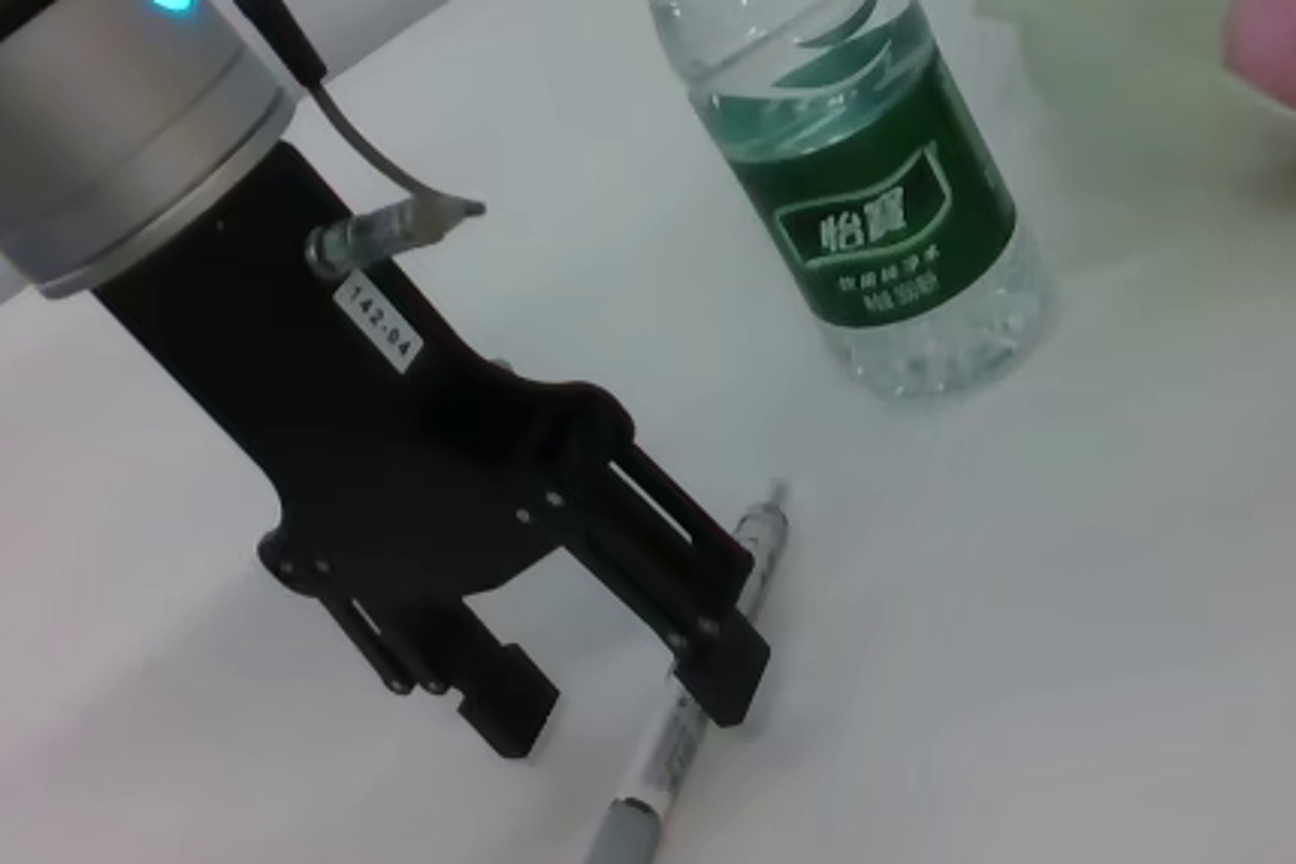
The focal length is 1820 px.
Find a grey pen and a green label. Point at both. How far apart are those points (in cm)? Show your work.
Grey pen: pixel (663, 762), depth ≈ 39.2 cm
Green label: pixel (850, 158), depth ≈ 42.1 cm
Gap in the image plane ≈ 13.6 cm
Depth gap = 42.1 - 39.2 = 2.9 cm
Distance = sqrt(gap in the image plane^2 + depth gap^2) = sqrt(13.6^2 + 2.9^2) = 13.9 cm
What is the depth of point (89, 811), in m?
0.480
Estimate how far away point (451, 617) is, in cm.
39.2
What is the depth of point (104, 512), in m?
0.611
